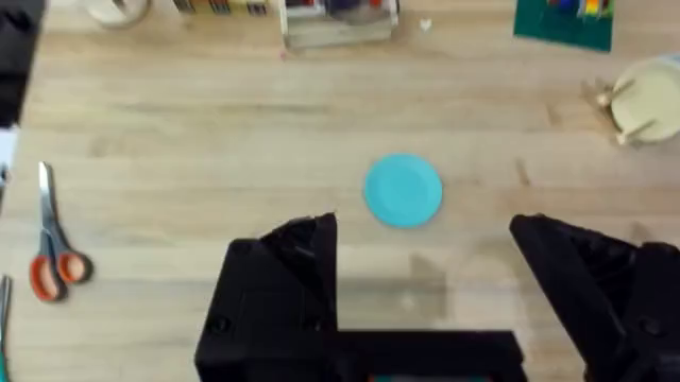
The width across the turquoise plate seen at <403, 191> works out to 0.115 m.
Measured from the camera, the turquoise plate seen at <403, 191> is 0.577 m away.
